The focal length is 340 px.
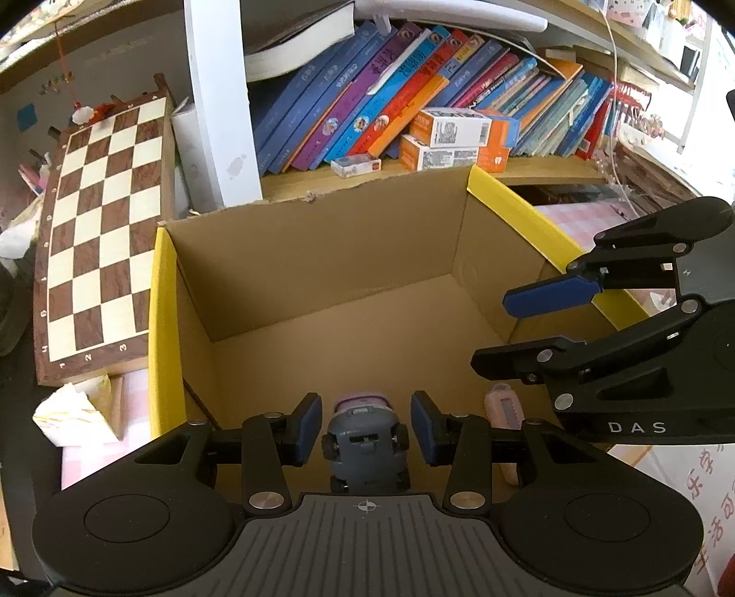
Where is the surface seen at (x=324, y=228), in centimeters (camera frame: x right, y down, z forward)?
(-3.2, -6.3, 23.6)

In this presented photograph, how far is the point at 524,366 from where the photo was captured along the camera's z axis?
14.3cm

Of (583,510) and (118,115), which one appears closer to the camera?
(583,510)

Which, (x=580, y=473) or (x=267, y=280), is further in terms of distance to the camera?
(x=267, y=280)

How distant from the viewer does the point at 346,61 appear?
31.2cm

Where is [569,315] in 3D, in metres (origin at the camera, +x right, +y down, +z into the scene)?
(0.132, -0.001, 0.199)

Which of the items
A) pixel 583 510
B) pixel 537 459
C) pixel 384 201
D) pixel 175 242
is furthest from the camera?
pixel 384 201

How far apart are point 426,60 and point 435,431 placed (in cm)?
42.9

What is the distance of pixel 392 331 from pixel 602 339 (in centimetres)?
19.4

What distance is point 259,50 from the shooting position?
0.240 meters

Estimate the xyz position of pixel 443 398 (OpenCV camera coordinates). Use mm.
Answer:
(55, 61, 247)

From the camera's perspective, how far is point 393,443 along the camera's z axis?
6.45 inches

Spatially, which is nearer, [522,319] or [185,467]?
[185,467]

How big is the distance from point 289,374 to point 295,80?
316 mm

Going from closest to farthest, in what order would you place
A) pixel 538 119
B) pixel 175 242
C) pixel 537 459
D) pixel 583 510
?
1. pixel 583 510
2. pixel 537 459
3. pixel 175 242
4. pixel 538 119

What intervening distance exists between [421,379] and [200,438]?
196 millimetres

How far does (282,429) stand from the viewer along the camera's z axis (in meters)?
0.105

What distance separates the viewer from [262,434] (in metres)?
0.089

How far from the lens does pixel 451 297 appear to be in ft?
1.030

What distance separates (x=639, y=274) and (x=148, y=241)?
1.050ft

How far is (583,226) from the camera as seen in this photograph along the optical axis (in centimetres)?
43.1

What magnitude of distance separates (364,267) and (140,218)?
0.196 meters

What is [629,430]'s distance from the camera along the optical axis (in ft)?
0.260
